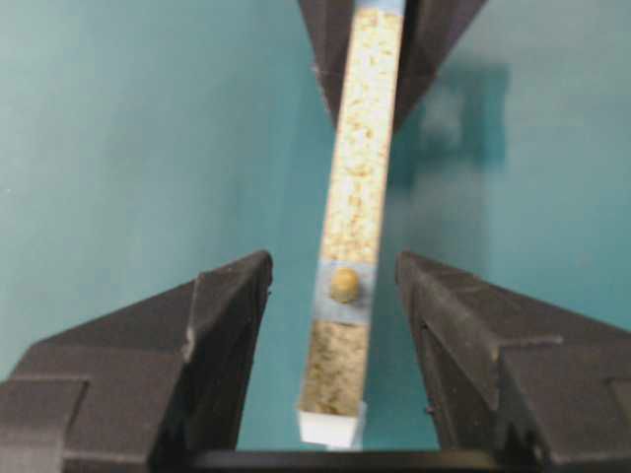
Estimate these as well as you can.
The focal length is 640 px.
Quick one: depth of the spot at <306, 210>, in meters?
Roughly 0.228 meters
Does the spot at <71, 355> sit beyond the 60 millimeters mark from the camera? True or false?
True
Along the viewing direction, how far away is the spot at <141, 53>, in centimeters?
Roughly 26.7 centimeters
